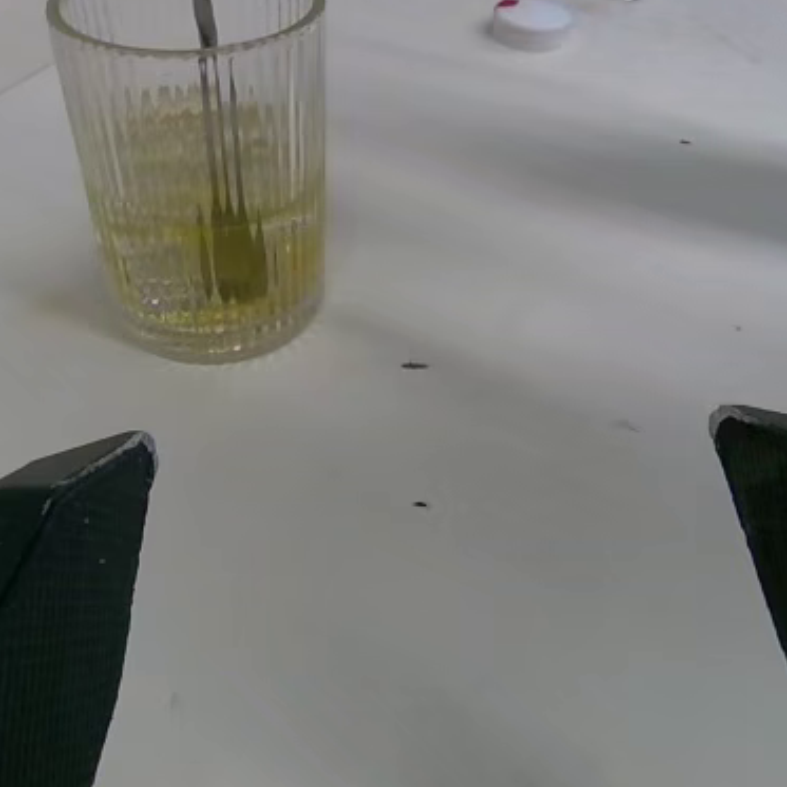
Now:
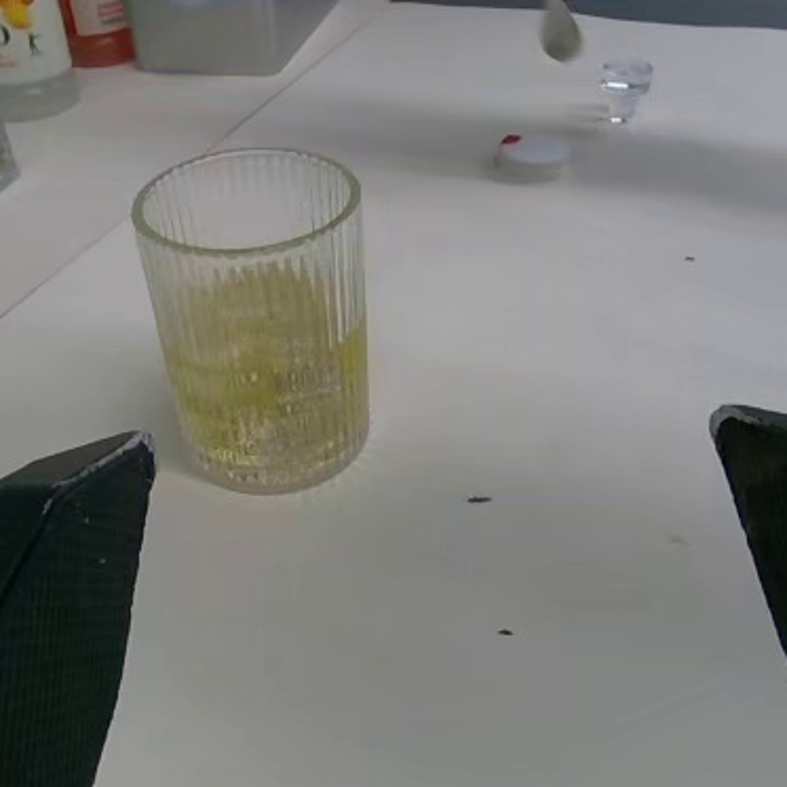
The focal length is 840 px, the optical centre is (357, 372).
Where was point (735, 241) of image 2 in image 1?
[738, 128]
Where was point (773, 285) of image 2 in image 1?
[773, 176]
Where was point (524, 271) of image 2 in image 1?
[502, 139]
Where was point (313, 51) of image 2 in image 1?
out of view
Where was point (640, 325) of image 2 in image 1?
[621, 204]
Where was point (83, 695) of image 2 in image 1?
on the gripper
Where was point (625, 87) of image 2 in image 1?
out of view
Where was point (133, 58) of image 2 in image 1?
out of view
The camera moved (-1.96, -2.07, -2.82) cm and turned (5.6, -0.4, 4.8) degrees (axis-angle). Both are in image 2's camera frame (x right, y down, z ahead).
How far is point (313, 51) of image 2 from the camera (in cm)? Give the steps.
Same point in image 1: out of view, so can't triangulate
Depth ≈ 60.2 cm
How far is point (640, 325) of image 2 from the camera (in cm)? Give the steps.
Same point in image 1: (621, 204)
Lens distortion: small
With the camera's turn undone = (621, 204) rotated by (-5.6, 0.4, -4.8) degrees = (612, 266)
Disparity in y = 266 − 325 = -59 px
Pixels from centre = 266 − 372 = -106 px
Depth = (focal length × move down − pixels from centre × move ahead) / disparity = (840 × (-2.07) − (-106) × (-2.82)) / (-59) = (-1738.8 − 298.92) / (-59) = -2037.72 / (-59) = 34.5 cm
